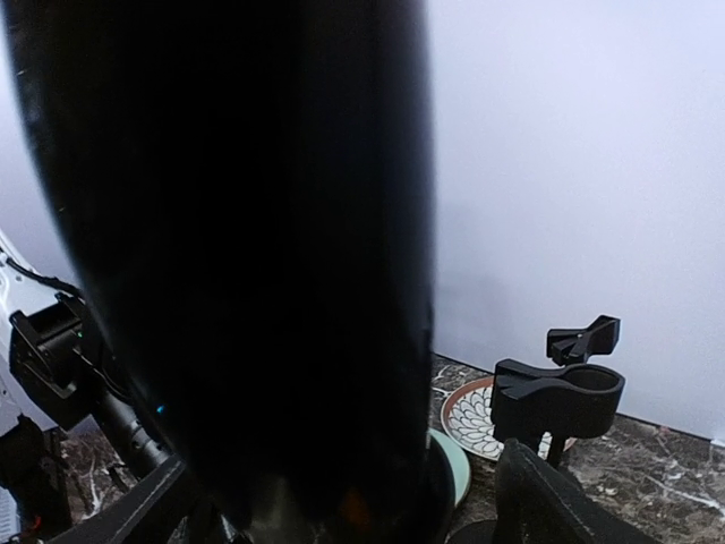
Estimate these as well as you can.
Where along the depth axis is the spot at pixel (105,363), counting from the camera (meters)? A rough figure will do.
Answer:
About 0.20 m
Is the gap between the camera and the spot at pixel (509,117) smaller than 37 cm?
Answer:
No
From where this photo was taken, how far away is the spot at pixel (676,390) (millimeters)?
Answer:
About 432 mm
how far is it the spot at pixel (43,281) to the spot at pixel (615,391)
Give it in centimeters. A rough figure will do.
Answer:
About 43 cm
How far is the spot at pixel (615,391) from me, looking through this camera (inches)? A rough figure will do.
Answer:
About 8 in
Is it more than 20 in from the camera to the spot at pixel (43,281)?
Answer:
No
